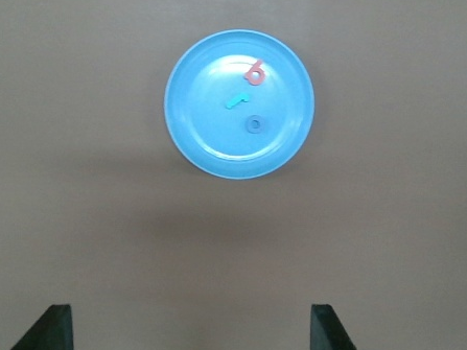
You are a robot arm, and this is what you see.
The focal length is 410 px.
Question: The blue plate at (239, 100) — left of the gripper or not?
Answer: No

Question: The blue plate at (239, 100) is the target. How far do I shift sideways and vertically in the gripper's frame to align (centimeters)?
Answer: Move 3.9 cm right and 10.9 cm up.

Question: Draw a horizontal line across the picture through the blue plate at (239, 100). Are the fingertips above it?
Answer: No.

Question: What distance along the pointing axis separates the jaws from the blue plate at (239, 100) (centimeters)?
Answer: That'd be 39.9 cm.

